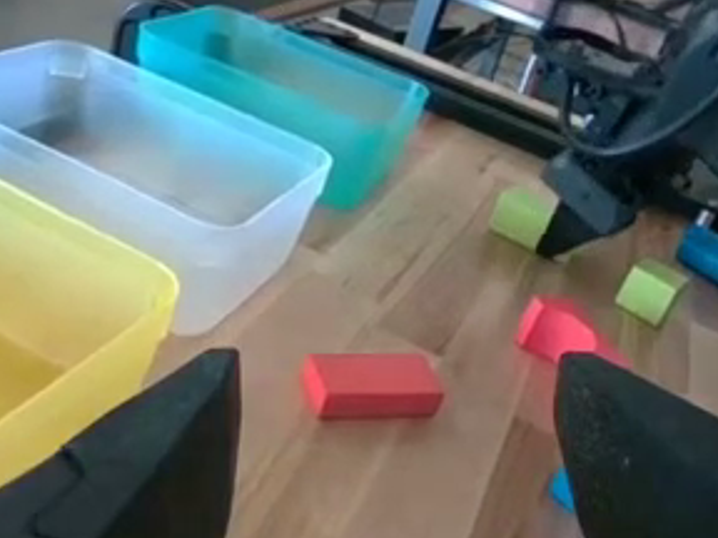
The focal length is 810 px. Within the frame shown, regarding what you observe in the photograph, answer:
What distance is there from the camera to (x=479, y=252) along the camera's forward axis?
53.4 centimetres

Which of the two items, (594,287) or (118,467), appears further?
(594,287)

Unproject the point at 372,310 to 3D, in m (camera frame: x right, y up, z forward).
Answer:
(0.007, -0.022, 0.436)

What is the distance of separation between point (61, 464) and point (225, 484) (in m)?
0.028

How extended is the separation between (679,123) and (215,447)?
427 millimetres

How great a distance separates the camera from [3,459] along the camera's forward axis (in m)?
0.221

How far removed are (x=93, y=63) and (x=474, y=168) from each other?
32.2cm

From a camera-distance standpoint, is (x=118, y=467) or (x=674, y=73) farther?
(x=674, y=73)

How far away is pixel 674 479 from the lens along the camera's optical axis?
7.8 cm

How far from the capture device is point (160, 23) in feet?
1.789

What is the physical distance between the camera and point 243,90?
20.09 inches

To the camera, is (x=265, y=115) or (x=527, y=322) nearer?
(x=527, y=322)

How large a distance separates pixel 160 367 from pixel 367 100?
1.062 feet

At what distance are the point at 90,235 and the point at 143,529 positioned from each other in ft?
0.814

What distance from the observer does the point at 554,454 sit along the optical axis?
37.6 cm

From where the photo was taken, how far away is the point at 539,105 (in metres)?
0.818

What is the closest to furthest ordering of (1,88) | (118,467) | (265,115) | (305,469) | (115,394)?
(118,467)
(115,394)
(305,469)
(1,88)
(265,115)

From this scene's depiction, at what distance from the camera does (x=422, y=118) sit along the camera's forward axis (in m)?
0.741

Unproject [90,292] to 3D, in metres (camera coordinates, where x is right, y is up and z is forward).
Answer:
(-0.104, -0.009, 0.310)

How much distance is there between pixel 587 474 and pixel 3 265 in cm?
28.4

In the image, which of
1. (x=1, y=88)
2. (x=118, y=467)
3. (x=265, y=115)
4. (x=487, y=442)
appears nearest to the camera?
(x=118, y=467)

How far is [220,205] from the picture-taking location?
18.52 inches

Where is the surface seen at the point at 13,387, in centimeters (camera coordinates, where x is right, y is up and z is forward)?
(-13.5, -4.6, 31.2)
